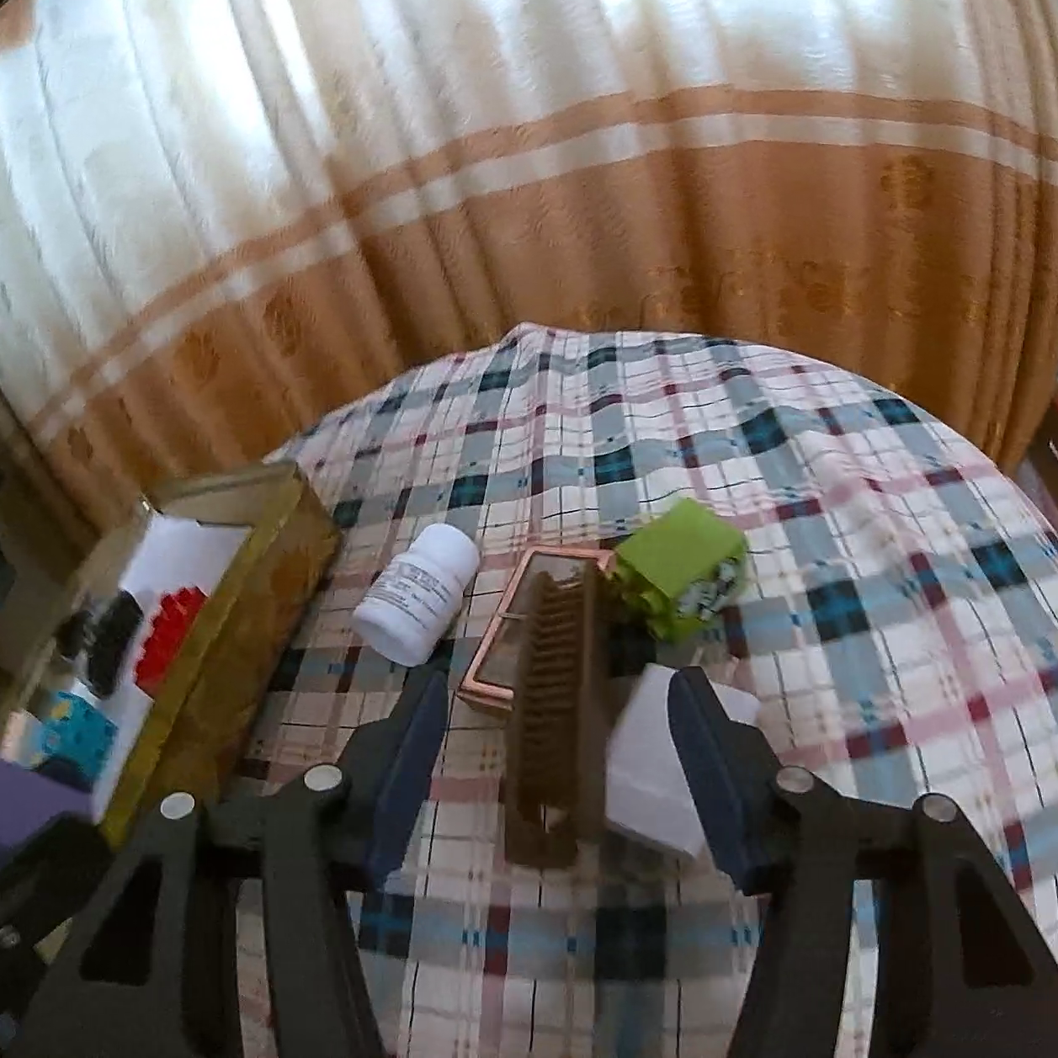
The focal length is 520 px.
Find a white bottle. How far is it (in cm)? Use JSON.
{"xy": [411, 603], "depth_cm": 19.0}
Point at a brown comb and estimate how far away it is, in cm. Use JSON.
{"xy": [555, 736], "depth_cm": 13.7}
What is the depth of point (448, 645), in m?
0.212
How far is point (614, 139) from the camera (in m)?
0.348
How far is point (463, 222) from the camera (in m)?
0.441
